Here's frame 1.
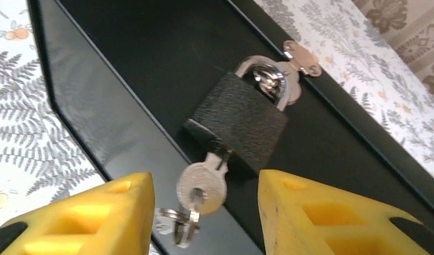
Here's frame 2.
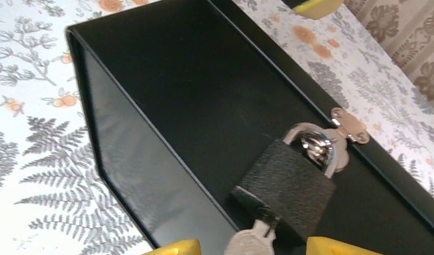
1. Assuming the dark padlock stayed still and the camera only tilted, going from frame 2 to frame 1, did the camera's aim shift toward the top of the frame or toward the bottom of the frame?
toward the bottom of the frame
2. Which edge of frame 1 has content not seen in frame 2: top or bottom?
bottom
